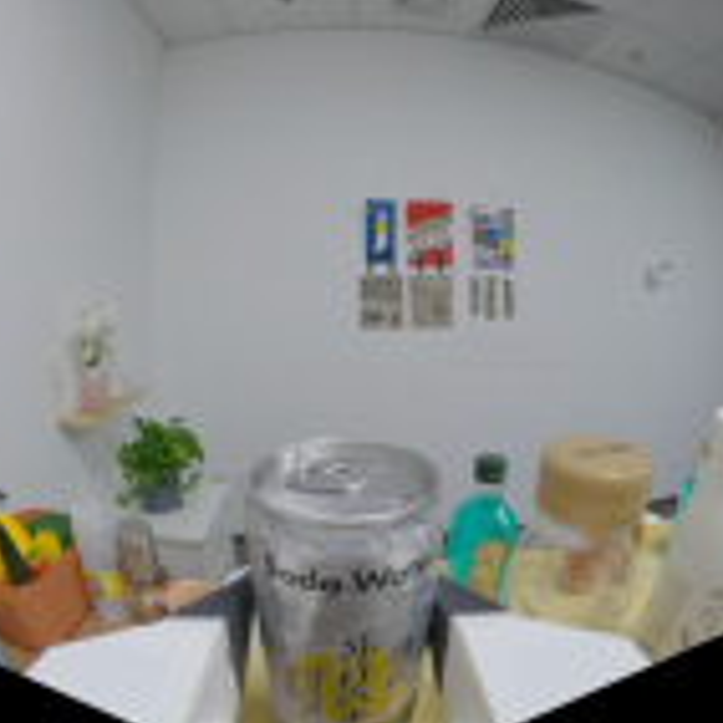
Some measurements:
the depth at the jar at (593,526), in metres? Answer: 0.111 metres
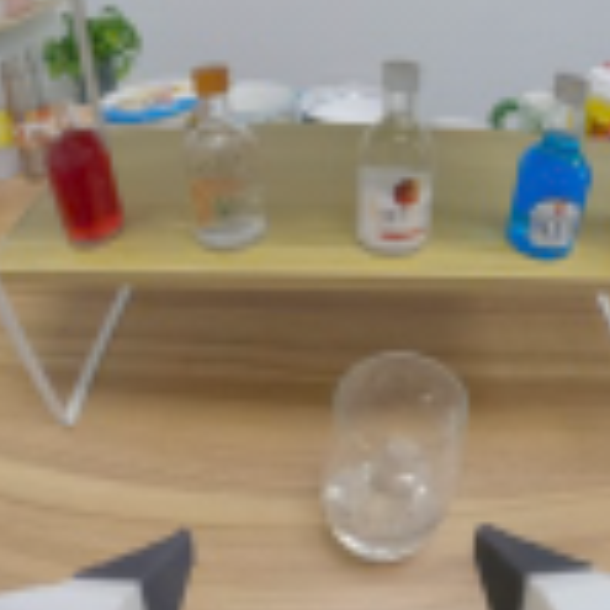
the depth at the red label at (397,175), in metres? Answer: 0.249 metres
